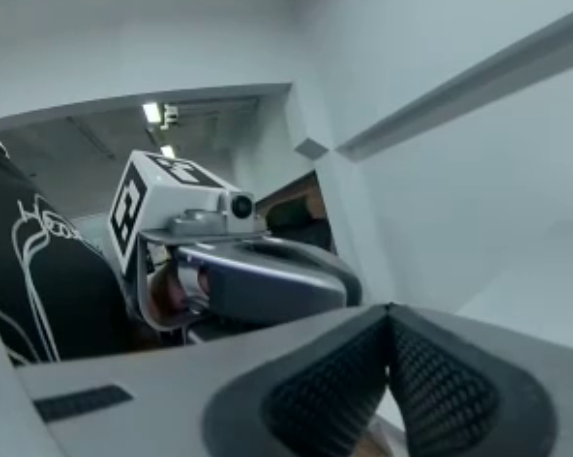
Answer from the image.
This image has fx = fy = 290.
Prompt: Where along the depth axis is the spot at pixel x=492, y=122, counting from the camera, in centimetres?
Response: 98.1

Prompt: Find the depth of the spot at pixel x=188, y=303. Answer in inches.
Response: 8.3

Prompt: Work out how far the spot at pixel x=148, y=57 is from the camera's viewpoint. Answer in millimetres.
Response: 1891

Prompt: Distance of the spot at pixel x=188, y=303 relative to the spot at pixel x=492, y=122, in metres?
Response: 1.304

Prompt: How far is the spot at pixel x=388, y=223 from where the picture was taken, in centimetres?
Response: 200.7

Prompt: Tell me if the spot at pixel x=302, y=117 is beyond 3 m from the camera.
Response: No

